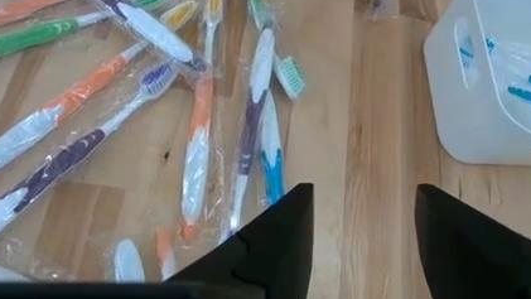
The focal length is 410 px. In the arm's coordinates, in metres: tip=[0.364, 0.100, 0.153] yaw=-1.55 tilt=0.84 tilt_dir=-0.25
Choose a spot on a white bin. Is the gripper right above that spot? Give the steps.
White bin: pixel (524, 6)
Going straight down, the gripper lands at: (268, 269)
Error right in the picture ~ 0.198 m
Error up in the picture ~ 0.216 m
Picture right, in the arm's axes = (cos(yaw), sin(yaw)) = (cos(-1.55), sin(-1.55)) = (0.021, -1.000)
Picture up, in the arm's axes = (-sin(yaw), cos(yaw)) = (1.000, 0.021)
Move = error right * picture right + error up * picture up = 0.198 * (0.021, -1.000) + 0.216 * (1.000, 0.021) = (0.220, -0.193) m
Goal = tip + move = (0.364, 0.100) + (0.220, -0.193) = (0.584, -0.093) m
Distance to move = sqrt(0.220**2 + (-0.193)**2) = 0.293 m
Lined up (within 0.02 m)? 0.293 >= 0.02, so no
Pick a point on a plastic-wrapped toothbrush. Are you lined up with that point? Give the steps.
Plastic-wrapped toothbrush: pixel (134, 17)
Going straight down, the gripper lands at: (268, 269)
Error right in the picture ~ -0.103 m
Error up in the picture ~ 0.151 m
Picture right, in the arm's axes = (cos(yaw), sin(yaw)) = (cos(-1.55), sin(-1.55)) = (0.021, -1.000)
Picture up, in the arm's axes = (-sin(yaw), cos(yaw)) = (1.000, 0.021)
Move = error right * picture right + error up * picture up = -0.103 * (0.021, -1.000) + 0.151 * (1.000, 0.021) = (0.149, 0.106) m
Goal = tip + move = (0.364, 0.100) + (0.149, 0.106) = (0.513, 0.206) m
Distance to move = sqrt(0.149**2 + 0.106**2) = 0.183 m
Lined up (within 0.02 m)? 0.183 >= 0.02, so no
